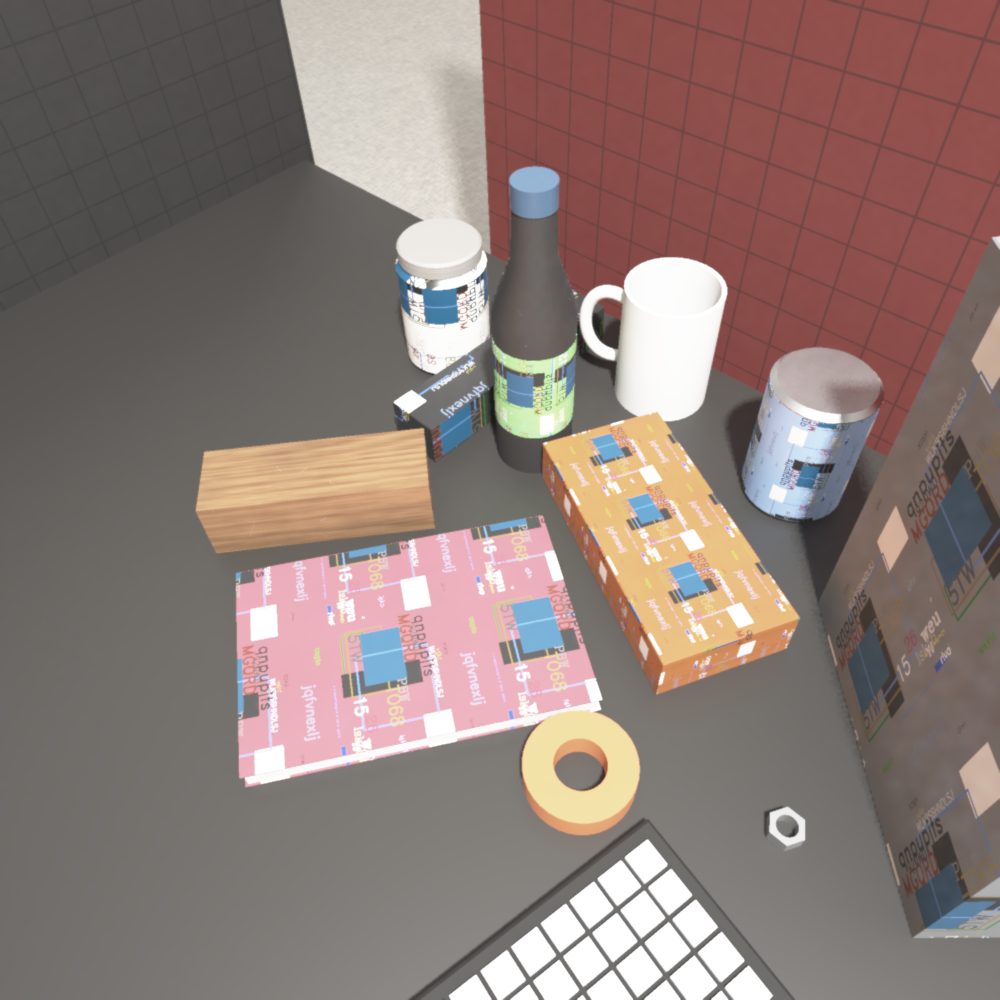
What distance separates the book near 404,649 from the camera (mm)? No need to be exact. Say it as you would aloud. five hundred forty-six millimetres
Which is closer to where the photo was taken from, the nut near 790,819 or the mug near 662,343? the nut
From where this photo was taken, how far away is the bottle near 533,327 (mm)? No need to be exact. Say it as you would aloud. five hundred fifty-three millimetres
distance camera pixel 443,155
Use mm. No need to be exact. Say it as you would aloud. two thousand three hundred ninety-four millimetres
